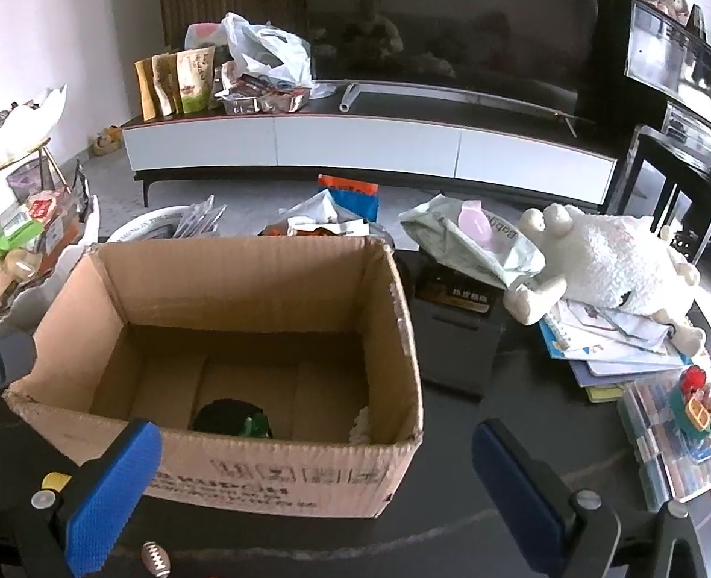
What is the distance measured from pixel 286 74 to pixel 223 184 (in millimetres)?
610

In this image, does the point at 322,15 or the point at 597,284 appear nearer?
the point at 597,284

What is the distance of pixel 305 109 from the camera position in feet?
3.922

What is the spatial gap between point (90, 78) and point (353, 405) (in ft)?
10.053

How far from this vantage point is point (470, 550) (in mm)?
224

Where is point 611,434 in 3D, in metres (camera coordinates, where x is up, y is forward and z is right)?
(-0.144, 0.297, 0.272)

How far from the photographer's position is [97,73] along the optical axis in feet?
6.474

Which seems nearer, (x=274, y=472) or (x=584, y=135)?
(x=274, y=472)

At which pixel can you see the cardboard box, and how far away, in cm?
(266, 477), 16.3 cm

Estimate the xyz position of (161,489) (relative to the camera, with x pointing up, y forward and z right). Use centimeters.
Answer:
(-14.1, 20.7, -13.4)

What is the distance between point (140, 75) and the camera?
108.8 cm

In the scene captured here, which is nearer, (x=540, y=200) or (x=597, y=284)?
(x=597, y=284)

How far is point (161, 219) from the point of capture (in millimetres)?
445

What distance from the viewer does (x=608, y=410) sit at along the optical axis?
318 mm

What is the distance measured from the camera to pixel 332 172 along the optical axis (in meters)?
1.306

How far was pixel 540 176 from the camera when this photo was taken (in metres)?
1.214

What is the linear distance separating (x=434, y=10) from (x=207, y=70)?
0.906m

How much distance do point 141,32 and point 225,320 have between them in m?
3.576

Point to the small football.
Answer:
(155, 560)
